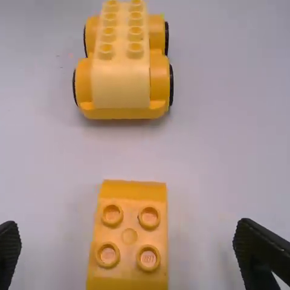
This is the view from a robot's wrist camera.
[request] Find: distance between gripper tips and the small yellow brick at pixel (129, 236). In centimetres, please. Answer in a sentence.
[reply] The straight-line distance between the gripper tips and the small yellow brick at pixel (129, 236) is 0.4 cm.
